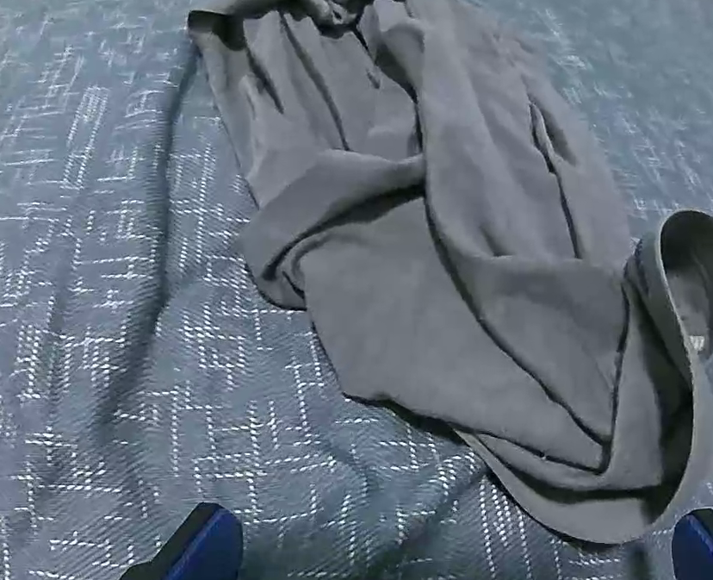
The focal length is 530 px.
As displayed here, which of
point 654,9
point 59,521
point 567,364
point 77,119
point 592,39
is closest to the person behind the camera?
point 59,521

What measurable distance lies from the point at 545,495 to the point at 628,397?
0.101 ft

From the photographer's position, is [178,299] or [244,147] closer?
[178,299]

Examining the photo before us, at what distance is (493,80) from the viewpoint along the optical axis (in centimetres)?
17.2

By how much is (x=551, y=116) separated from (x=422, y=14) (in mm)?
61

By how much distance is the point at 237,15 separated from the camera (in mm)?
172

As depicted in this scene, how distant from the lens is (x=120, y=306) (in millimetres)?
122

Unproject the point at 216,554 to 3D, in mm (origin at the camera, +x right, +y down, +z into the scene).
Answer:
(-29, 49, 91)

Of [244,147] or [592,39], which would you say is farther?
[592,39]

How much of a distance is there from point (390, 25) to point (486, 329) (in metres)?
0.116

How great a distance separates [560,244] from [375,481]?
84 mm

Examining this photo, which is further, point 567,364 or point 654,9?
point 654,9

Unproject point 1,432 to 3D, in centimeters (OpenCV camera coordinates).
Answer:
(-8.3, 2.8, 10.0)

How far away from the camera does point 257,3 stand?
0.170 metres

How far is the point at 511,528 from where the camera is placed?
0.108m

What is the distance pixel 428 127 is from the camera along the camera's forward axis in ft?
0.486

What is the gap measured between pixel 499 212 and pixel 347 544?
0.299 feet

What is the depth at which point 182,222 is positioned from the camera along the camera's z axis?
14.2cm

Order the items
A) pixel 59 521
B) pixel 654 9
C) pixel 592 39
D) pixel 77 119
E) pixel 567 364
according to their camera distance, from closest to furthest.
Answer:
pixel 59 521 < pixel 567 364 < pixel 77 119 < pixel 592 39 < pixel 654 9

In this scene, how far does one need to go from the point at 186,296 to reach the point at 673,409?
0.124 m

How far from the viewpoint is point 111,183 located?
5.59 inches

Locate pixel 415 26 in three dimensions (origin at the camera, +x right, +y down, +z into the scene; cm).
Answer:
(1.6, -9.1, 16.9)

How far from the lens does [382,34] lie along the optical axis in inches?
6.89
